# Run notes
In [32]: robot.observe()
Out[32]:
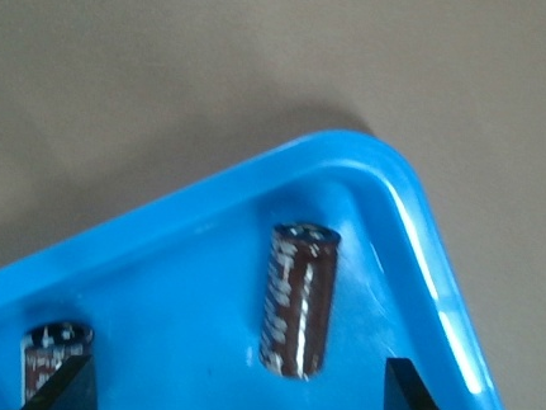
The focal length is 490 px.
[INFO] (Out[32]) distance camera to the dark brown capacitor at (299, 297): 0.194 m
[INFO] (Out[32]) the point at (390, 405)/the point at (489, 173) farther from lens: the point at (489, 173)
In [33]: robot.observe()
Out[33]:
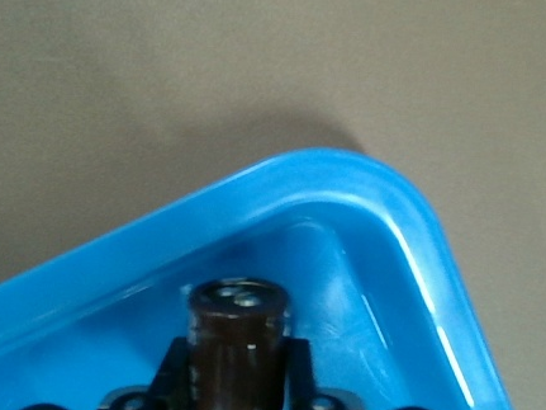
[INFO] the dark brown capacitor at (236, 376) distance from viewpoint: 0.132 m
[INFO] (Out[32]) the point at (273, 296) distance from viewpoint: 0.201 m
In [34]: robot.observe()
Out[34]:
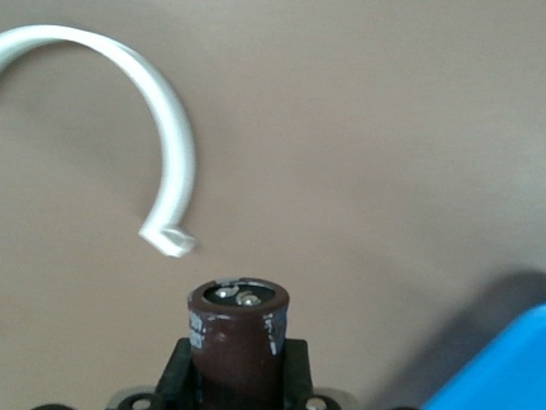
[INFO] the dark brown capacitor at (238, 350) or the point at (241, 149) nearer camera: the dark brown capacitor at (238, 350)
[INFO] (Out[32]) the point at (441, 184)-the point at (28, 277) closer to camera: the point at (28, 277)
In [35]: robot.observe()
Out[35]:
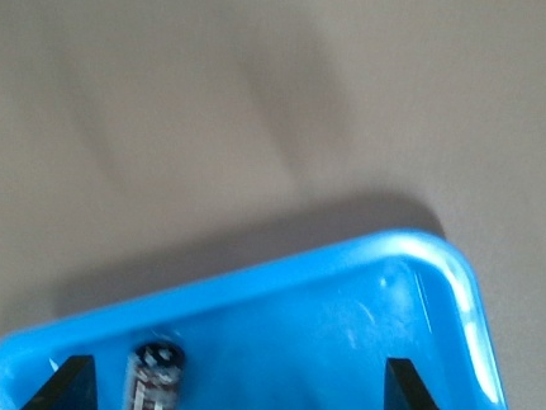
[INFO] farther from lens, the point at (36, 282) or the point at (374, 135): the point at (36, 282)
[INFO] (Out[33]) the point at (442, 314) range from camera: 0.134 m
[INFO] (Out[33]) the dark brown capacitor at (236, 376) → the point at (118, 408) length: 0.031 m
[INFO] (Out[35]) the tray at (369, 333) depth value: 0.267 m
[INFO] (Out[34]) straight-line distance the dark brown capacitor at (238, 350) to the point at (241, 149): 0.199 m
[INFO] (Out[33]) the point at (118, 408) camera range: 0.118 m
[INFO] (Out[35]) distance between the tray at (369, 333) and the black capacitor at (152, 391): 0.118 m
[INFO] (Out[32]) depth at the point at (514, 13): 0.206 m
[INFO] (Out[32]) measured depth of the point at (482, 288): 0.234 m
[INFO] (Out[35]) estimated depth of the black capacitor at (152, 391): 0.254 m
